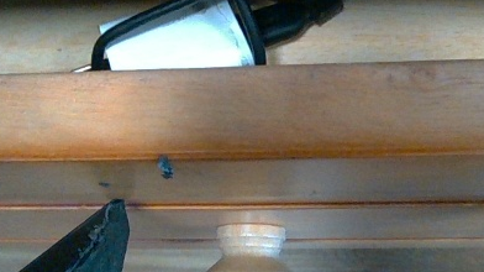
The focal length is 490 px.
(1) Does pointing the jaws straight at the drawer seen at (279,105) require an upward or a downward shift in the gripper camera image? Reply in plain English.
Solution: Up in the wrist-cam view.
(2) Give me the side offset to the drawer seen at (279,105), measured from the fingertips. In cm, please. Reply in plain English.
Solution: Probably 0.8 centimetres left.
